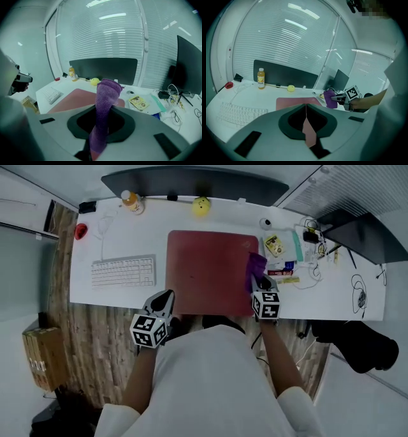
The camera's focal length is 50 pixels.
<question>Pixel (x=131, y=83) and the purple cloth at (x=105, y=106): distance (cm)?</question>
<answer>42.4 cm</answer>
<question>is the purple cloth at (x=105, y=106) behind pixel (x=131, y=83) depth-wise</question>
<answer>No</answer>
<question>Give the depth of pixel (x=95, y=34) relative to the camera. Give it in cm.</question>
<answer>37.8 cm</answer>
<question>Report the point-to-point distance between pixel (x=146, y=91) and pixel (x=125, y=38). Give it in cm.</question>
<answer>47.6 cm</answer>
